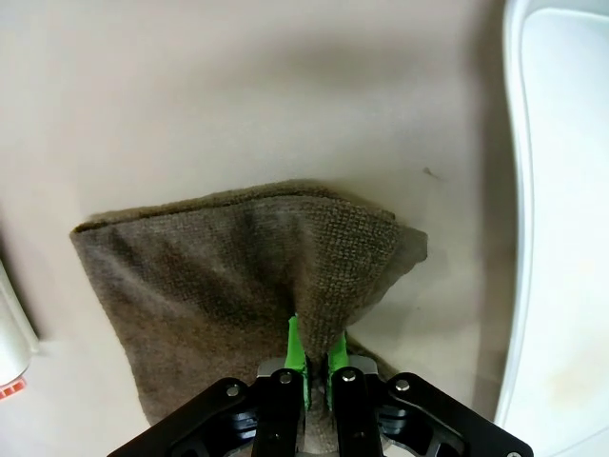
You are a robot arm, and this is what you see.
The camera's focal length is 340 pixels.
Distance (the surface at (260, 163), the brown cloth near (218, 276)) (cm) ... 5
measured depth of the surface at (519, 368) (cm) ... 16
the brown cloth near (218, 276) or the surface at (154, 443) farther away ... brown cloth near (218, 276)
camera range to the surface at (509, 288) (cm) ... 15
distance camera to the surface at (260, 163) (cm) ... 14
